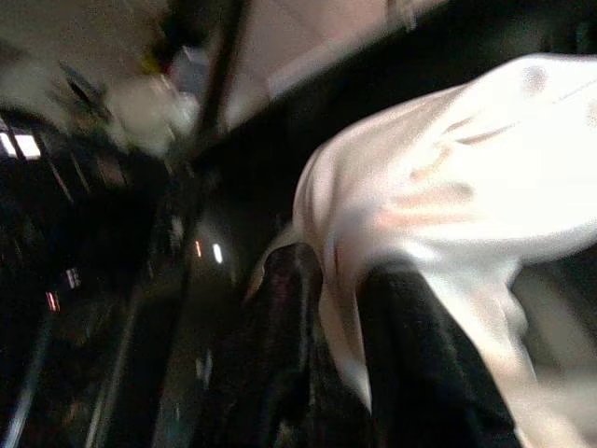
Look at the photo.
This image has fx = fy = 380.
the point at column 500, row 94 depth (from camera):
12.7 centimeters
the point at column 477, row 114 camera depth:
12.2 centimeters
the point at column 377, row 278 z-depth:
7.8 centimeters
